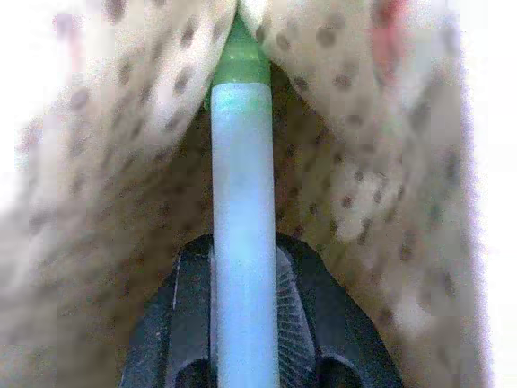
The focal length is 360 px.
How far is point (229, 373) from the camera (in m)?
0.07
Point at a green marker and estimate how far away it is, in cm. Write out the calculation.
Position in the image: (242, 242)
Endpoints: (213, 221), (275, 219)
Size in pixels = sqrt((275 - 213)^2 + (221 - 219)^2) = 62 px
Actual size ≈ 1.4 cm
Distance from the camera = focal length * actual size / size in pixels = 360 * 1.4 / 62 = 8.1 cm
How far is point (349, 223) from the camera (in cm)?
8.9
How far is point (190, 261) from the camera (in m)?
0.08
